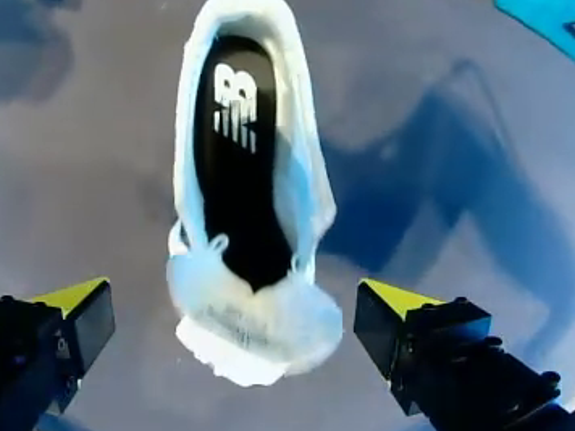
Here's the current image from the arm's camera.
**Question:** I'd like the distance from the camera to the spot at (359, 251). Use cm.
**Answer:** 30.1 cm.

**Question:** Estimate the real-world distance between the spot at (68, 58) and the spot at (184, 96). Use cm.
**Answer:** 14.9 cm.

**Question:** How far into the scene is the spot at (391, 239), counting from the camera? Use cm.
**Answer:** 30.5 cm.

